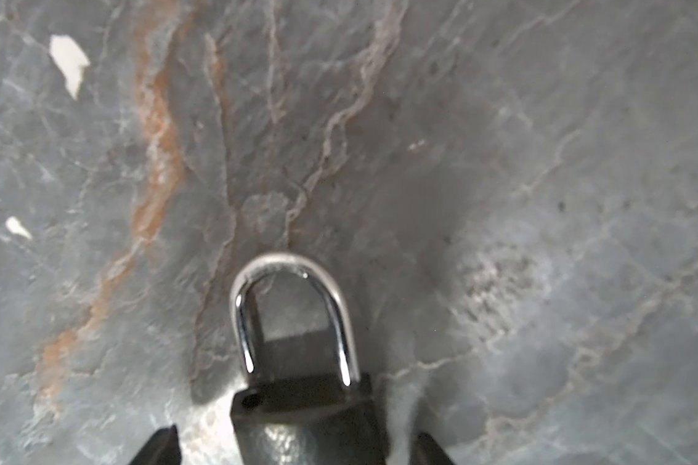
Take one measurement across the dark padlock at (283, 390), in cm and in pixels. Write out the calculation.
Physical size ≈ 3.0 cm
Edges: (232, 403), (360, 373)
Apparent size = √((360 − 232)² + (403 − 373)²) = 131 px
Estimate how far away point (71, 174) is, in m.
0.09
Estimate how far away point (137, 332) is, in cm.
10.1
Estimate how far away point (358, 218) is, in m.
0.09
